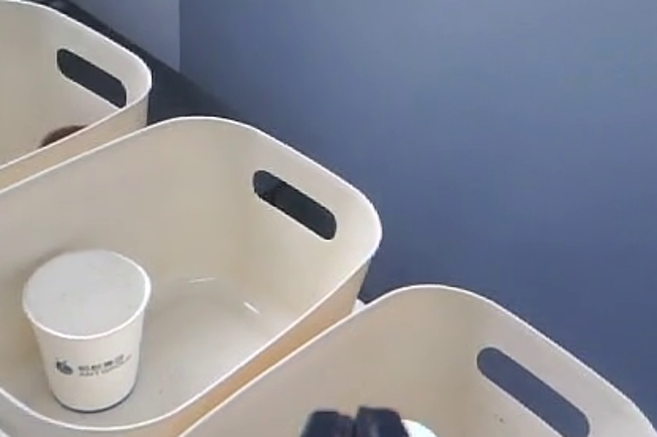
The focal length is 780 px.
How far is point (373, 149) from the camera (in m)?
0.992
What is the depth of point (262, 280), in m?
0.587
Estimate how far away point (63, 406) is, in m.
0.501
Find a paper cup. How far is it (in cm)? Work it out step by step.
Pixel: (87, 327)
Endpoints: (86, 250), (86, 412)
Apparent size = 412 − 250 = 162 px
Real size ≈ 10.3 cm
Distance = focal length × real size / apparent size = 780 × 10.3 / 162 = 49.6 cm
